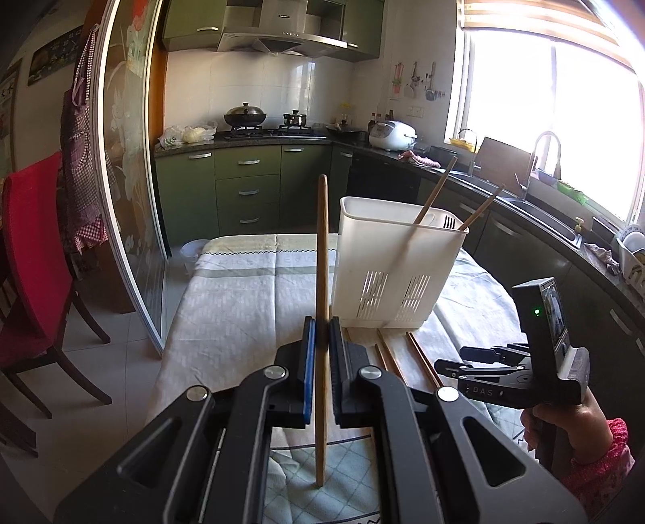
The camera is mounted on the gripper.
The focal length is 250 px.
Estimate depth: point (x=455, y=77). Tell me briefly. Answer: Point (x=455, y=77) has a depth from the camera of 117.8 centimeters.
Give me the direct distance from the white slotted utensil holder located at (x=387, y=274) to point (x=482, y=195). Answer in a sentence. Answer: Point (x=482, y=195) lies at a distance from the white slotted utensil holder located at (x=387, y=274) of about 84.3 centimeters.
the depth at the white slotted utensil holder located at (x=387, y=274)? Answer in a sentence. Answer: In this image, the depth of the white slotted utensil holder located at (x=387, y=274) is roughly 27.1 centimeters.
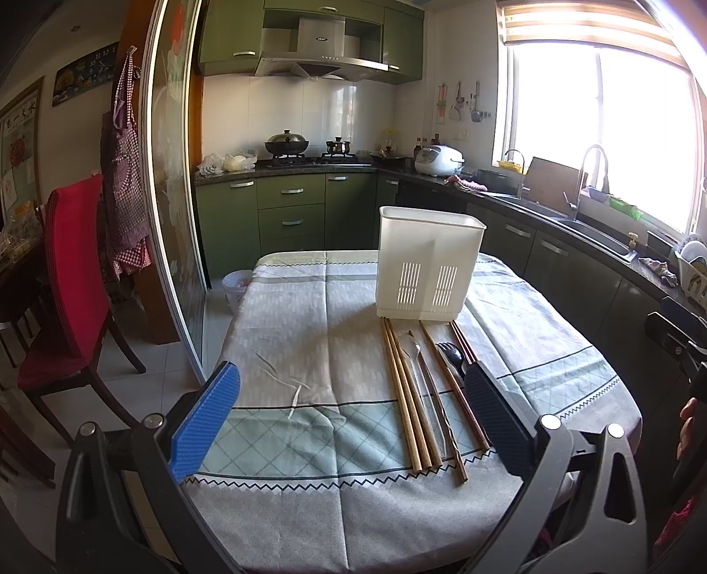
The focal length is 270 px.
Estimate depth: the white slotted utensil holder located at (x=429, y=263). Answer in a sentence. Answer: The white slotted utensil holder located at (x=429, y=263) has a depth from the camera of 35.9 centimeters.
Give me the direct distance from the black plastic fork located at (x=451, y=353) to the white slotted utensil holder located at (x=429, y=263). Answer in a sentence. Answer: The white slotted utensil holder located at (x=429, y=263) lies at a distance from the black plastic fork located at (x=451, y=353) of about 12.5 centimeters.
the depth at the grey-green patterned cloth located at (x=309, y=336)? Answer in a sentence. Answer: In this image, the depth of the grey-green patterned cloth located at (x=309, y=336) is roughly 37.1 centimeters.
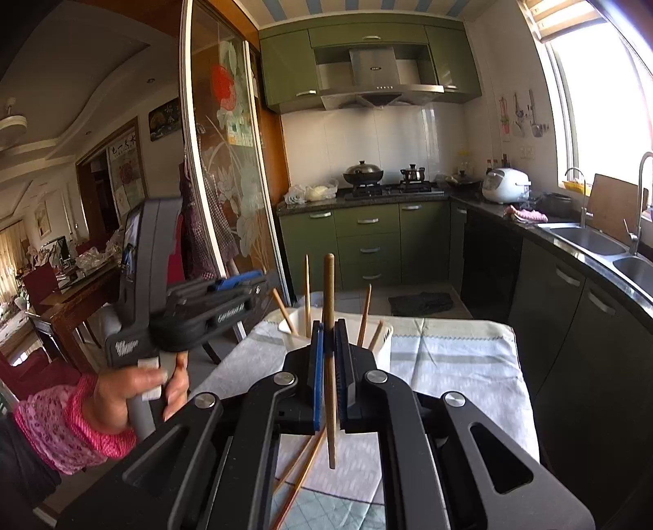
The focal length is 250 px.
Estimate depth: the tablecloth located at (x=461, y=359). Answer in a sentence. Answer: The tablecloth located at (x=461, y=359) has a depth from the camera of 40.2 centimeters.
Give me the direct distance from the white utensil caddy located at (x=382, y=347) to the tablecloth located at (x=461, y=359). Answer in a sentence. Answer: The tablecloth located at (x=461, y=359) lies at a distance from the white utensil caddy located at (x=382, y=347) of about 25.4 centimeters.
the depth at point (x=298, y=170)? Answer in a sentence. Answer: In this image, the depth of point (x=298, y=170) is roughly 217.2 centimeters.
